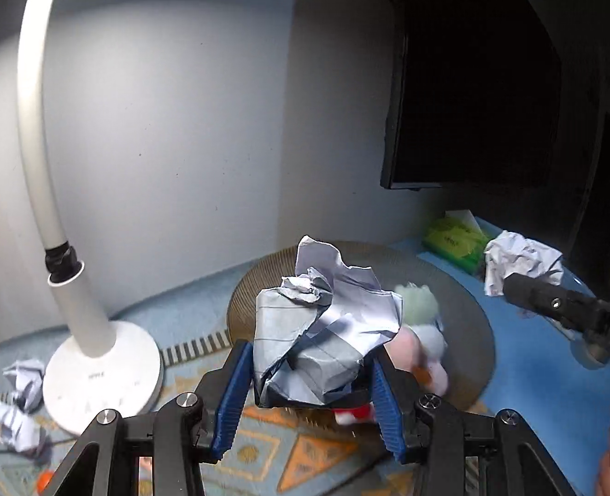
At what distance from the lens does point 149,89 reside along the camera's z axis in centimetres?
23.6

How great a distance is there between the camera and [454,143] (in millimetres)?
346

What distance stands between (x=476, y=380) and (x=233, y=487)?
227 millimetres

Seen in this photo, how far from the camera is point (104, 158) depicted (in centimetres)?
24.1

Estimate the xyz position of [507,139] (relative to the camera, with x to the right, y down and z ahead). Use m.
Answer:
(0.359, -0.204, 0.386)

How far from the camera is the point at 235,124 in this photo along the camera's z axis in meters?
0.307

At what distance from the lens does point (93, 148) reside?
9.01 inches

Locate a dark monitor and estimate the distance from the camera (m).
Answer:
[471, 104], 0.320 m

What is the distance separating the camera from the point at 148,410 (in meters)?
0.207

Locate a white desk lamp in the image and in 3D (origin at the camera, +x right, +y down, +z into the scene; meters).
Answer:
(98, 367), at (-0.226, 0.123, 0.227)

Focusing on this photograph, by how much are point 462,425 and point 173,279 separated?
14.33 inches

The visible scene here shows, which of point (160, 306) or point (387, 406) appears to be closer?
point (387, 406)

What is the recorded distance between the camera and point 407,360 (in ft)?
0.639

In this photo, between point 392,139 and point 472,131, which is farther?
point 472,131

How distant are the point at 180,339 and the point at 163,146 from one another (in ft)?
0.734

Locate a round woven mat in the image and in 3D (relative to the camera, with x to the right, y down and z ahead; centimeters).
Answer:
[471, 321], at (18.7, 7.8, 27.0)

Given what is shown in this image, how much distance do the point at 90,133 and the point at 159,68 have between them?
0.326 feet

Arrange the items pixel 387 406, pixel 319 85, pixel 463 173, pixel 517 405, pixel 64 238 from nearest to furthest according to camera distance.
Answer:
1. pixel 387 406
2. pixel 64 238
3. pixel 517 405
4. pixel 319 85
5. pixel 463 173

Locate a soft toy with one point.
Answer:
(423, 330)

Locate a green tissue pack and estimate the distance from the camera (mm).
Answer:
(453, 238), 504 mm

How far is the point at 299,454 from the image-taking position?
0.195 meters

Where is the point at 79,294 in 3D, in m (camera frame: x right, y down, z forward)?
(-0.221, 0.040, 0.210)
